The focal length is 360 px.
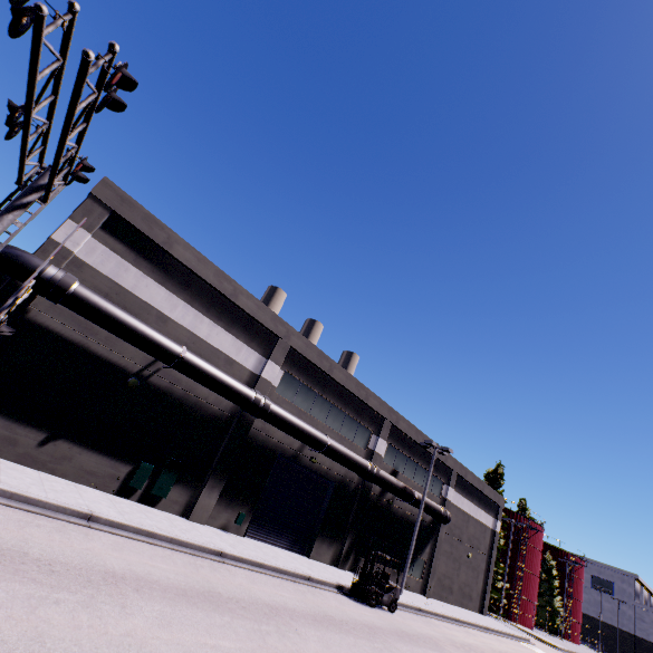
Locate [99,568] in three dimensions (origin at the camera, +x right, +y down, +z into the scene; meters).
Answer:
(-5.16, 5.52, 8.08)

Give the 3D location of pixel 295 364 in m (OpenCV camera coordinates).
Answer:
(-1.89, 2.29, 21.39)

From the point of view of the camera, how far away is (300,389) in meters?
21.7

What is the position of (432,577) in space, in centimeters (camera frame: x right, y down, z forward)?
(850, 2022, 2892)

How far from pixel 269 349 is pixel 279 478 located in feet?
24.2

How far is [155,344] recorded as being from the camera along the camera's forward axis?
14.7 meters

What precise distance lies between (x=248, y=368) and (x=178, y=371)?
13.8 feet

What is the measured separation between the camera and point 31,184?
37.5 feet

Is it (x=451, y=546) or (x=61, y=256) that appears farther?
(x=451, y=546)

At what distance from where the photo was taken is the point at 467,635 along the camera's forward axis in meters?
21.1

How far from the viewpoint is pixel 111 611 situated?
6567 millimetres

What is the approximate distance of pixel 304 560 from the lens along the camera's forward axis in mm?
19501

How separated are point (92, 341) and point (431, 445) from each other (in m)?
23.2

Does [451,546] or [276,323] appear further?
[451,546]

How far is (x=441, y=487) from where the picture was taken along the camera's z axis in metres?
31.4

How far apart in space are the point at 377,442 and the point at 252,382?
11.2 metres

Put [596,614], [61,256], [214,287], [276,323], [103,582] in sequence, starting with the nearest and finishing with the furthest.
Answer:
[103,582] < [61,256] < [214,287] < [276,323] < [596,614]

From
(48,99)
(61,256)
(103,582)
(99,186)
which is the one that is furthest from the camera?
(99,186)

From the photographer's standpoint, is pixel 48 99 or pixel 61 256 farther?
pixel 61 256

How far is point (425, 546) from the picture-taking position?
29033mm

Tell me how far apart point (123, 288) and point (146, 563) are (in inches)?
418

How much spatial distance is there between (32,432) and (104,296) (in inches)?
223

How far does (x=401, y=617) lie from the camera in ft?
58.0
